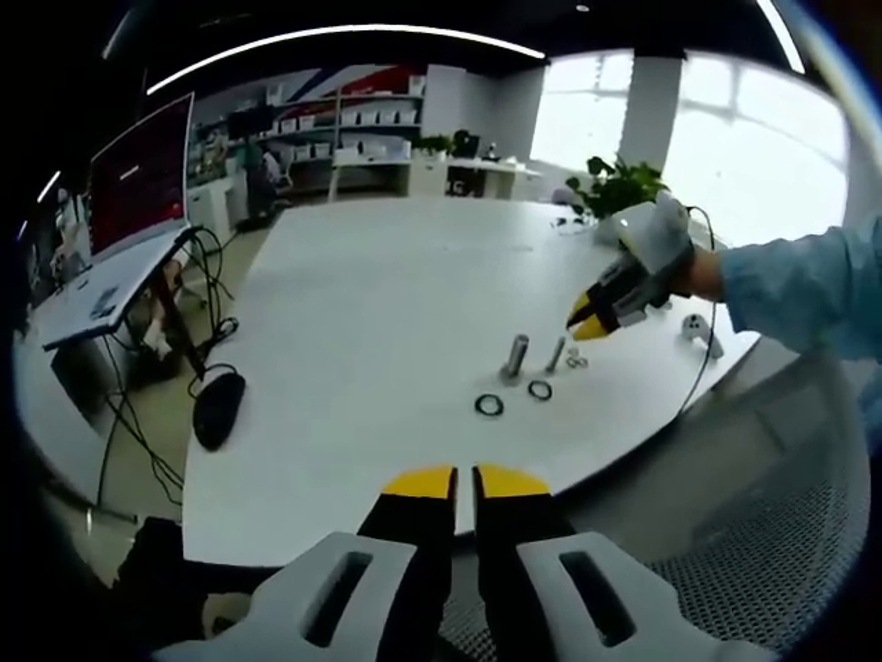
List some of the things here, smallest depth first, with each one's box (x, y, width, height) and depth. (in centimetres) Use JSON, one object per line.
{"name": "metal bolt", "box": [500, 334, 29, 48], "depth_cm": 36.9}
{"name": "white desk", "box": [183, 199, 527, 366], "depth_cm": 41.1}
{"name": "green potted plant", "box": [565, 157, 102, 86], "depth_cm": 83.9}
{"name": "white desk", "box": [328, 157, 215, 46], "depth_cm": 266.8}
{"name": "green potted plant", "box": [412, 134, 41, 26], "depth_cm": 269.6}

